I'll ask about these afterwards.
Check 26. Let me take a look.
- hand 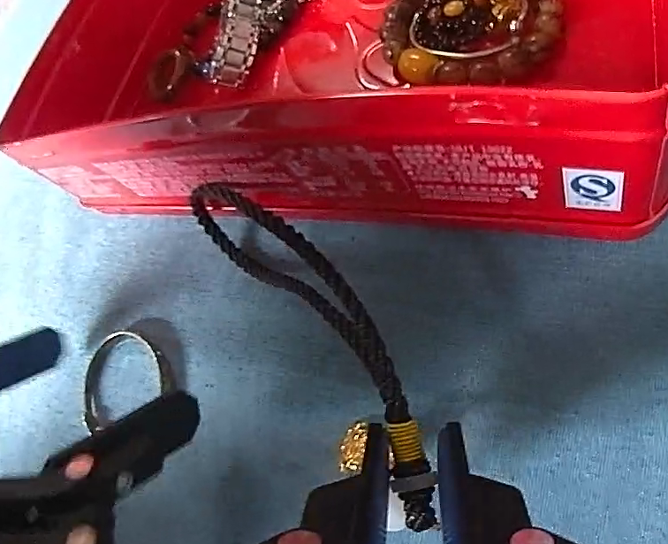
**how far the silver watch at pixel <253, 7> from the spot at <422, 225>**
distance from the silver watch at pixel <253, 7> to the spot at <422, 225> is roughly 5.6 in

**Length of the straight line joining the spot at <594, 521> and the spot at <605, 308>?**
Measured point to point, the spot at <594, 521> and the spot at <605, 308> are 2.3 in apart.

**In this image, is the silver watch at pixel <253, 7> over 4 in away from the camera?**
yes

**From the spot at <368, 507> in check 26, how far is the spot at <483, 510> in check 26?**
The estimated distance from the spot at <483, 510> in check 26 to the spot at <368, 507> in check 26 is 0.8 in.

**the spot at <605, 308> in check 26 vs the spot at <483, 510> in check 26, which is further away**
Measured from the camera, the farther of the spot at <605, 308> in check 26 and the spot at <483, 510> in check 26 is the spot at <605, 308> in check 26.

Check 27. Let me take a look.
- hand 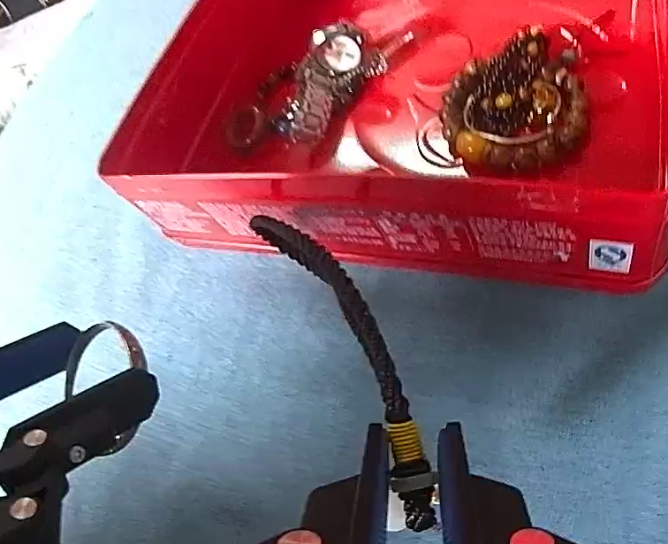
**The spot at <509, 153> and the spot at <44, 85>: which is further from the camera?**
Between the spot at <509, 153> and the spot at <44, 85>, the greater distance from the camera belongs to the spot at <44, 85>.

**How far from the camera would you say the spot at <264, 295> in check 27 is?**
From where the picture was taken, the spot at <264, 295> in check 27 is about 9.9 in away.

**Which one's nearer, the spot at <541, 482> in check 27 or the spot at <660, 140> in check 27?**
Of the spot at <541, 482> in check 27 and the spot at <660, 140> in check 27, the lower depth value goes to the spot at <541, 482> in check 27.

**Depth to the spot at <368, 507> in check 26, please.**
In camera coordinates, the spot at <368, 507> in check 26 has a depth of 3.4 in.

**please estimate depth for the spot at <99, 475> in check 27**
As far as I can tell, the spot at <99, 475> in check 27 is 9.6 in from the camera.

